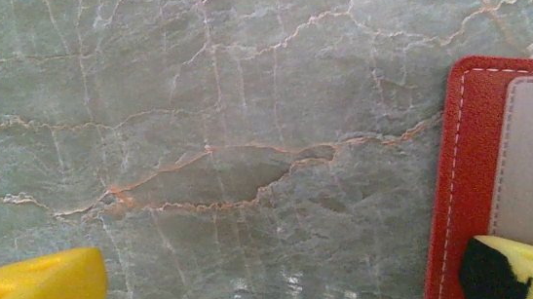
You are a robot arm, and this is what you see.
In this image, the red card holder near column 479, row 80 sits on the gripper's right.
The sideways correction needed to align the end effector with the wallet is 6 cm to the right.
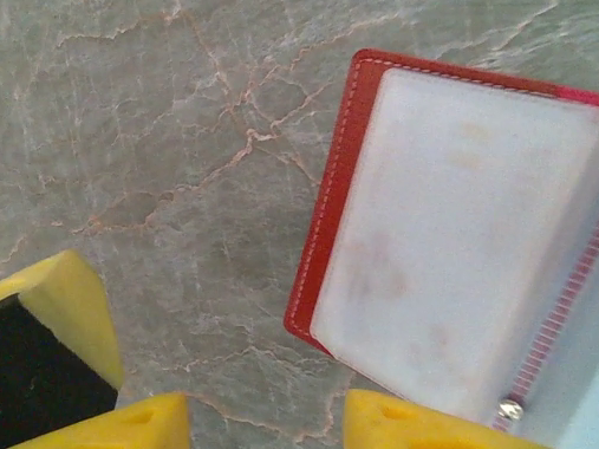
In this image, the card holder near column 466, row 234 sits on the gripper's right.
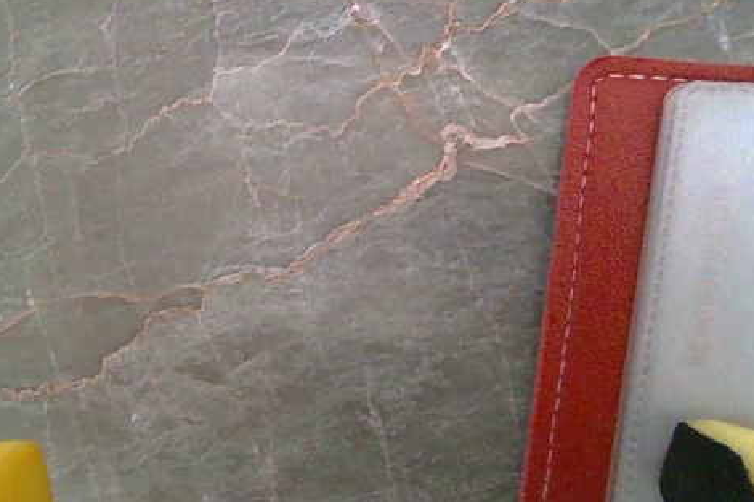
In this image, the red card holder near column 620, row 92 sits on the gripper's right.
